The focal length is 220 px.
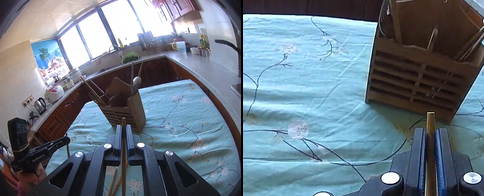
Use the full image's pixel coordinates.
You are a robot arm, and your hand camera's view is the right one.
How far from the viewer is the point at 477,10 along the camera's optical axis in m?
0.748

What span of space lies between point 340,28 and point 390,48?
0.253 m

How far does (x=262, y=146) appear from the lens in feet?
0.873

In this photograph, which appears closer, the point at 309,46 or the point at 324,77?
the point at 324,77

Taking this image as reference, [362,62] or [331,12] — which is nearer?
[362,62]

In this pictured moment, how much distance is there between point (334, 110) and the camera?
1.082ft

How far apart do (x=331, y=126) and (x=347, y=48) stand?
196mm

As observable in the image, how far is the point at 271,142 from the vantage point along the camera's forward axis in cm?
27.3

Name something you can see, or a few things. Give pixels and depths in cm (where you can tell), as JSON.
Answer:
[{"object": "chopstick", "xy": [431, 192]}, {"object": "wooden holder", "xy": [423, 68], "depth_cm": 28.3}]

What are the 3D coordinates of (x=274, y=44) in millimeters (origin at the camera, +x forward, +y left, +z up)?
(423, 188, 100)

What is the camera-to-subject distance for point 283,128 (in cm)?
29.3

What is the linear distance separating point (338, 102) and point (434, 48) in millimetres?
168

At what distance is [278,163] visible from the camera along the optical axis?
254mm

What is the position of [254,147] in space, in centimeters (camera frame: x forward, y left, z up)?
(26.3, 14.6, -6.5)

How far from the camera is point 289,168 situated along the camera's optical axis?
0.826 feet

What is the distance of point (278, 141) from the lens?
27.7cm

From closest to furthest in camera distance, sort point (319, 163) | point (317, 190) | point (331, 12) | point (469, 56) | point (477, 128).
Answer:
point (317, 190), point (319, 163), point (469, 56), point (477, 128), point (331, 12)

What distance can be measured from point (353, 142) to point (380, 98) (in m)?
0.084
